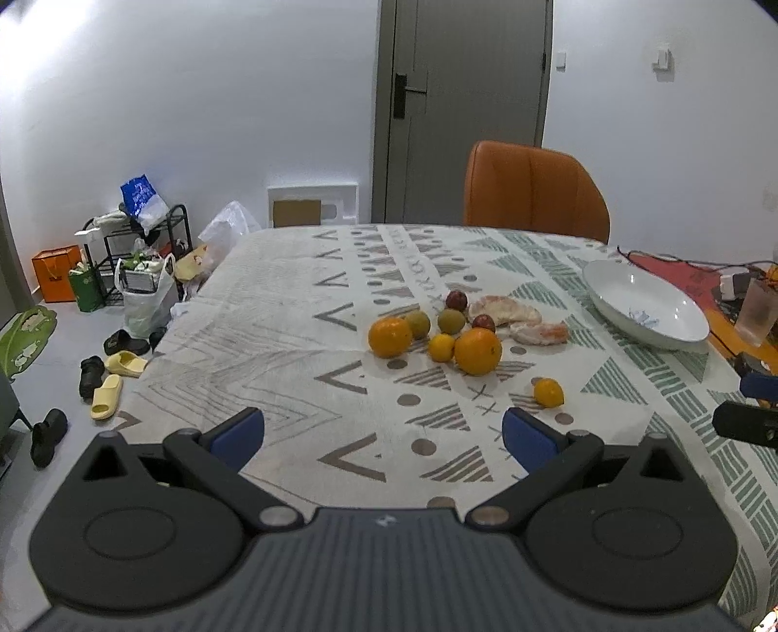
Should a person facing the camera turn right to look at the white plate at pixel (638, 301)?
No.
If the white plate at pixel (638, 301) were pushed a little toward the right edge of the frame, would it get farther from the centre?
Yes.
